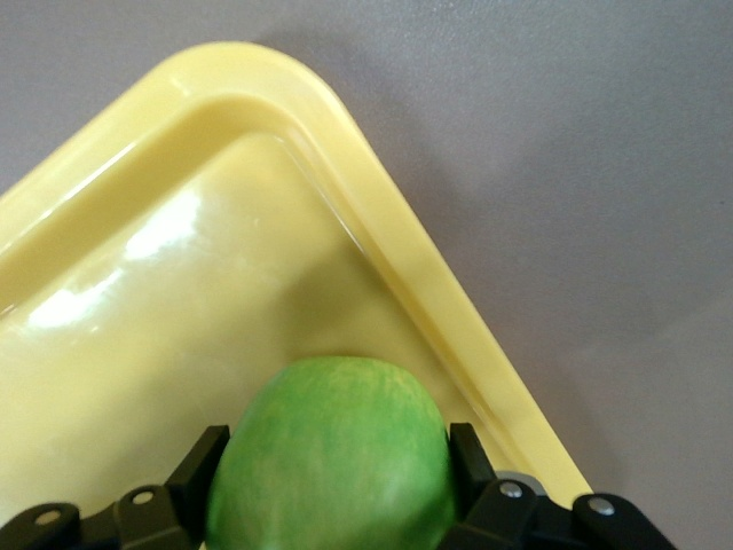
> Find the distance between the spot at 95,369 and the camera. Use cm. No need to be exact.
18
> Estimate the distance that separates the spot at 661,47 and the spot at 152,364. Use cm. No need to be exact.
22
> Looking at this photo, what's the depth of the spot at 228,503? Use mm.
114
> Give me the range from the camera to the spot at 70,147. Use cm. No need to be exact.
12
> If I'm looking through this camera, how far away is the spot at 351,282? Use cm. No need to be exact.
17
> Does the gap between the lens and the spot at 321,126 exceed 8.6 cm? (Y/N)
Y
